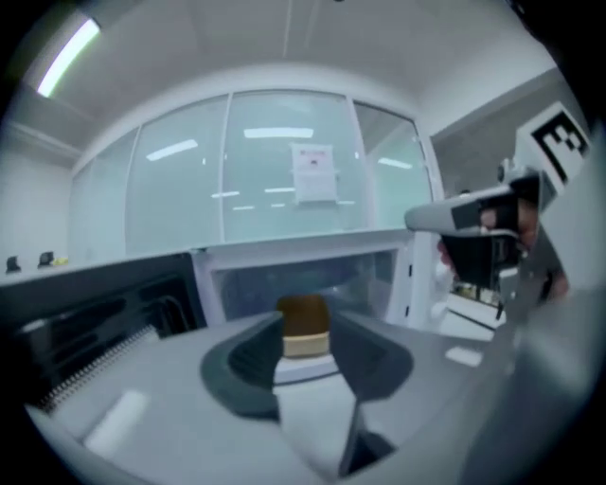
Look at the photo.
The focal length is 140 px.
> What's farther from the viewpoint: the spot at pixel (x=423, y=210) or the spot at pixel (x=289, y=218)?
Of the spot at pixel (x=423, y=210) and the spot at pixel (x=289, y=218), the one with the larger depth is the spot at pixel (x=289, y=218).
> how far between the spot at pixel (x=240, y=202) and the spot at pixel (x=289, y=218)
Measured point to point, the spot at pixel (x=240, y=202) and the spot at pixel (x=289, y=218) are 0.358 meters apart.
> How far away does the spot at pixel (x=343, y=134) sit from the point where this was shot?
The spot at pixel (x=343, y=134) has a depth from the camera of 1.000 meters.
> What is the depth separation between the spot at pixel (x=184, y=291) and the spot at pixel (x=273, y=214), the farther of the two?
Depth-wise, the spot at pixel (x=273, y=214) exceeds the spot at pixel (x=184, y=291) by 0.837 meters.
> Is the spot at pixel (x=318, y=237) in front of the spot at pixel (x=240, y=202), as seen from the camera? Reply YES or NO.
YES
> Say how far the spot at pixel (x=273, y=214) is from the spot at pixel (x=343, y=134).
The estimated distance from the spot at pixel (x=343, y=134) to the spot at pixel (x=273, y=214) is 0.893 meters.
